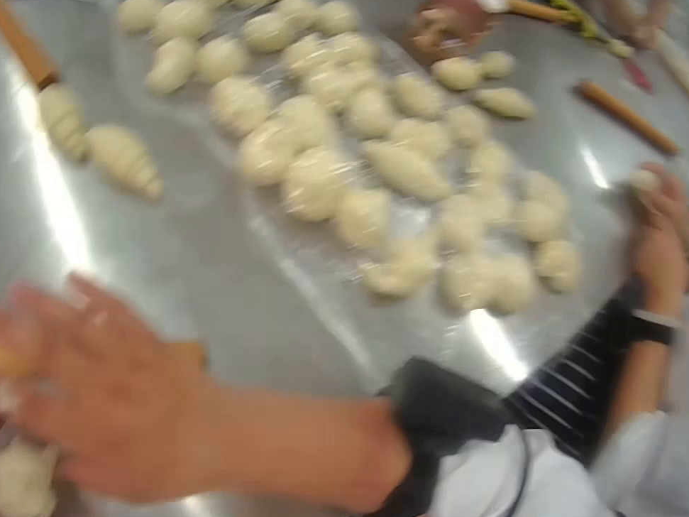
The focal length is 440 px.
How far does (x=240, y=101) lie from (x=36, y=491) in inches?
12.72

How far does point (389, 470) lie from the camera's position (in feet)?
0.741

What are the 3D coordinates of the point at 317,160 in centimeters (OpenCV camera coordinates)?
(-2.1, -7.9, 34.1)

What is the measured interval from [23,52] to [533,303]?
1.795ft

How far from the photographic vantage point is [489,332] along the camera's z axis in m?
0.365

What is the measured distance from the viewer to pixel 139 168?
0.962 ft

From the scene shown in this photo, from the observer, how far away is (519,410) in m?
0.545

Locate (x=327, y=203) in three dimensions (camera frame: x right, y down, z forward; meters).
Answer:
(-0.013, -0.042, 0.334)

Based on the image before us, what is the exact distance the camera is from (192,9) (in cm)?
36.9

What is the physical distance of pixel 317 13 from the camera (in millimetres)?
426

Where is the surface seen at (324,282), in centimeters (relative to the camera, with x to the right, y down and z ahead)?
(-1.5, 1.8, 32.5)

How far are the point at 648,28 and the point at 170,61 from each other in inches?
47.48

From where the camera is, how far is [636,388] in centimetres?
42.1

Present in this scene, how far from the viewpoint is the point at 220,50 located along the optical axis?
14.42 inches

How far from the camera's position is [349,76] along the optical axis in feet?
1.291
